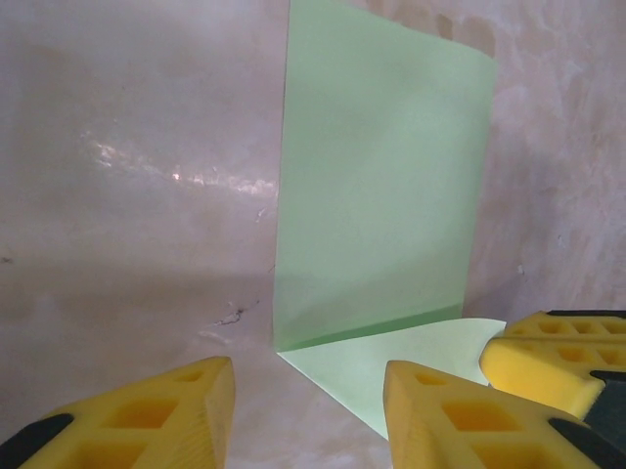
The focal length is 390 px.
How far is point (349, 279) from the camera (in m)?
0.133
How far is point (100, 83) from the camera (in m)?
0.077
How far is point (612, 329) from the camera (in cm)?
15.7
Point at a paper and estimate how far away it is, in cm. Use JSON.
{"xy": [387, 102], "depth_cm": 12.5}
